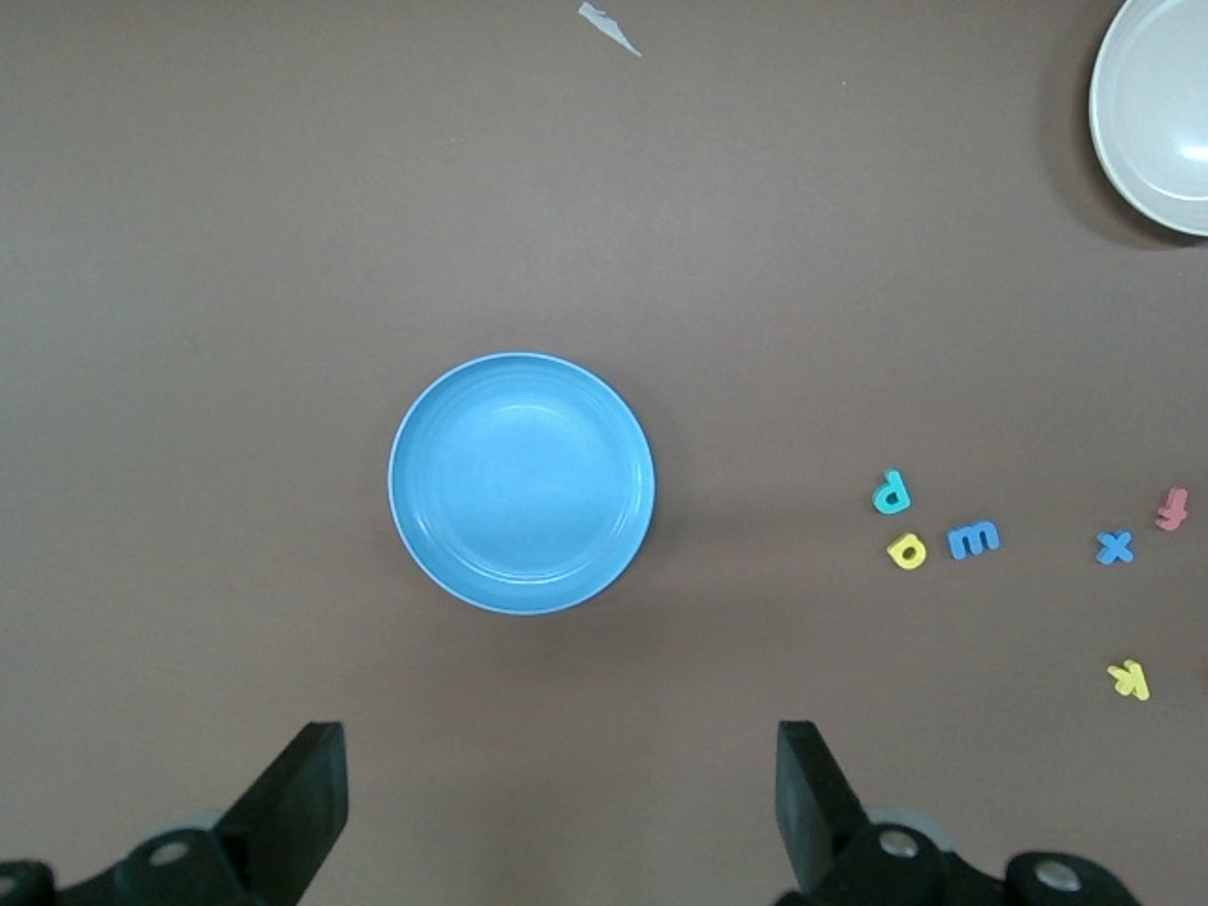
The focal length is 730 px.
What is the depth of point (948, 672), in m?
0.585
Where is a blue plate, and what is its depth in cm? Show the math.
Location: (521, 467)
Endpoints: (389, 484), (654, 484)
Size in the image = 654 - 389 = 265 px
Actual size ≈ 19.7 cm
Distance from the camera = focal length · actual size / size in the image = 730 · 19.7 / 265 = 54.3 cm
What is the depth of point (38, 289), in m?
0.551
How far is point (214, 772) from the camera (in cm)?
60.5
